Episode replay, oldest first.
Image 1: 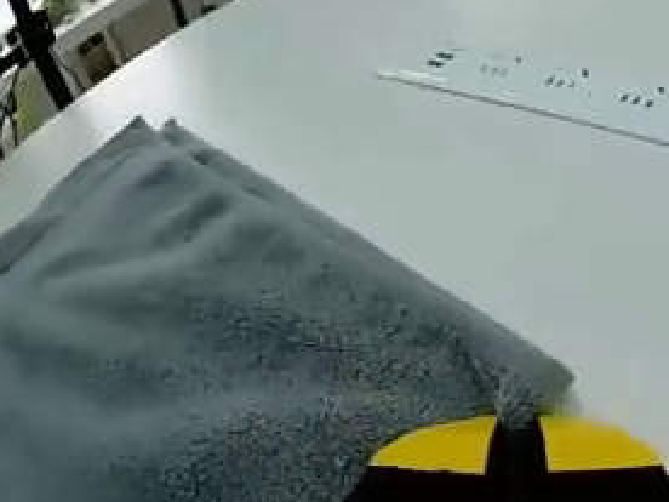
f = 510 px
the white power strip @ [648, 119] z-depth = 18 centimetres
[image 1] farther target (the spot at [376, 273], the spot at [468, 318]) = The spot at [376, 273]
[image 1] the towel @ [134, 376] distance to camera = 18 centimetres
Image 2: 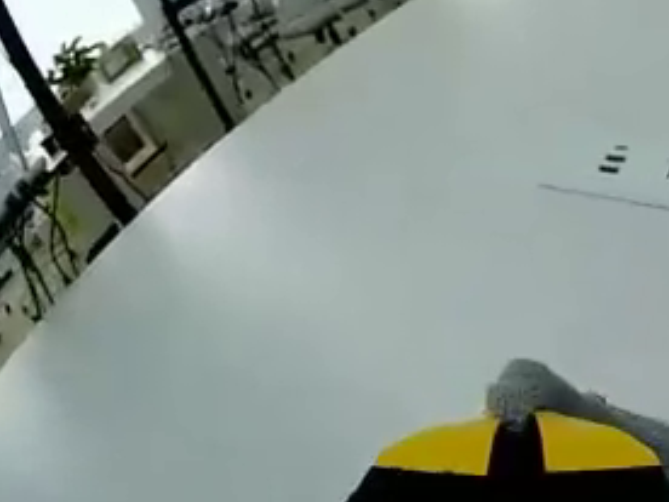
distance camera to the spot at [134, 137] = 394 centimetres
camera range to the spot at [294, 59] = 311 centimetres
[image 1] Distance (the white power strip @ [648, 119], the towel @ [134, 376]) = 23 centimetres
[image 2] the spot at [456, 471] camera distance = 9 centimetres
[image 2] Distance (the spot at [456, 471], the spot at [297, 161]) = 40 centimetres
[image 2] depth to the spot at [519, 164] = 30 centimetres
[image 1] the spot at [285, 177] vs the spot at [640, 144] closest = The spot at [640, 144]
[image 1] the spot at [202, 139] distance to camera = 33 centimetres
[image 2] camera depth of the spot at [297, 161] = 46 centimetres
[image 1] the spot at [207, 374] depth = 17 centimetres
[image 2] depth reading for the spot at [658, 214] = 21 centimetres
